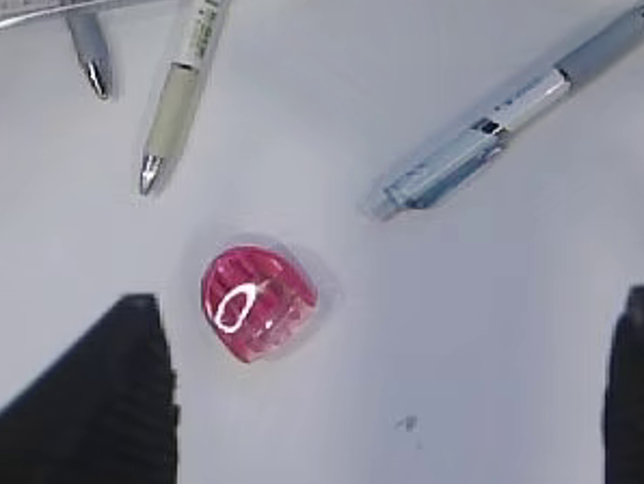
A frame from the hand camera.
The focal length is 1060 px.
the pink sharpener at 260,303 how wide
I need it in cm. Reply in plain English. From the image, the width of the pink sharpener at 260,303 is estimated at 4.0 cm.
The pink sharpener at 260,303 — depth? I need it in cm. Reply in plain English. From where the picture was taken, the pink sharpener at 260,303 is about 40.2 cm away.
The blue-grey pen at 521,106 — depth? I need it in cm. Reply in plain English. Measured from the camera, the blue-grey pen at 521,106 is 41.4 cm away.
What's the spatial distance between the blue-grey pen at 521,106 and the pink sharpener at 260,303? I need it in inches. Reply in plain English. From the blue-grey pen at 521,106 to the pink sharpener at 260,303 it is 4.9 in.
